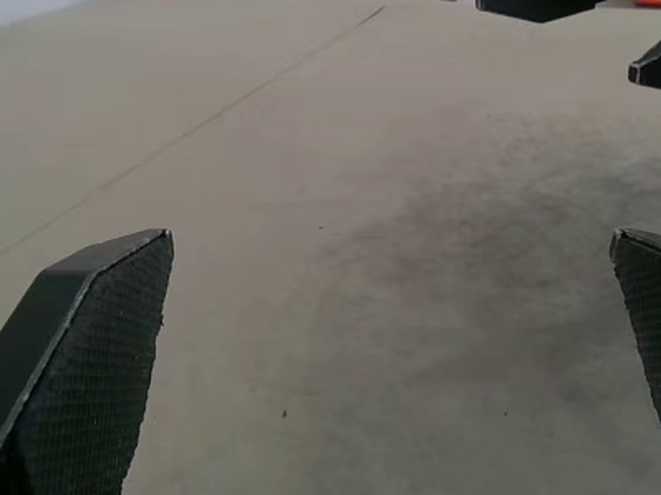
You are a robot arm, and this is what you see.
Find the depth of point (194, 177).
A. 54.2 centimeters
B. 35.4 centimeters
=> B
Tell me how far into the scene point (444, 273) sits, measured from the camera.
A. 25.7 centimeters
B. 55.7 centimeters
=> A
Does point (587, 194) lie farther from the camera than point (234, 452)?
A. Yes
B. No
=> A
